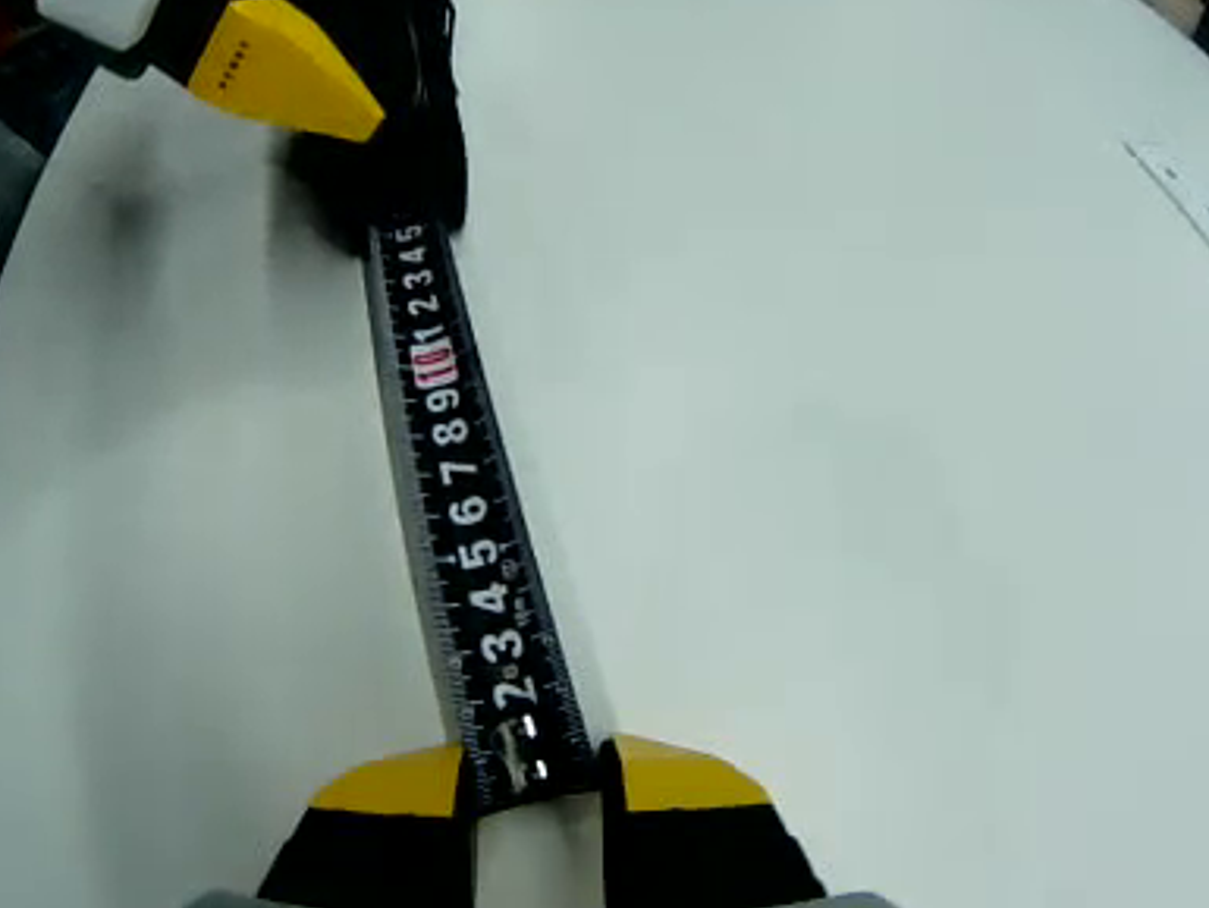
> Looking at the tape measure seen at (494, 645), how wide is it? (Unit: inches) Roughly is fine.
It's about 1 in across.
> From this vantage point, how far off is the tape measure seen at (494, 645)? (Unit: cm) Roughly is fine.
It's roughly 12 cm from the lens.
